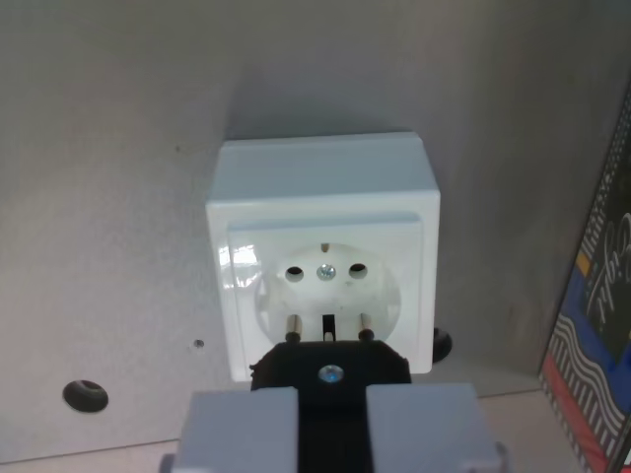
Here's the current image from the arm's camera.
**What's the range from the camera to pixel (x=123, y=197)?**
20.1 cm

**Which is closest to the camera between pixel (x=316, y=366) and pixel (x=443, y=104)?**
pixel (x=316, y=366)

**Compute the norm of the vector from pixel (x=185, y=74) to pixel (x=452, y=221).**
10.0 cm

**how about pixel (x=529, y=140), is it farther than 40 cm from the camera**
no

**Need the farther of pixel (x=185, y=74) and pixel (x=70, y=310) from the camera.**
pixel (x=70, y=310)

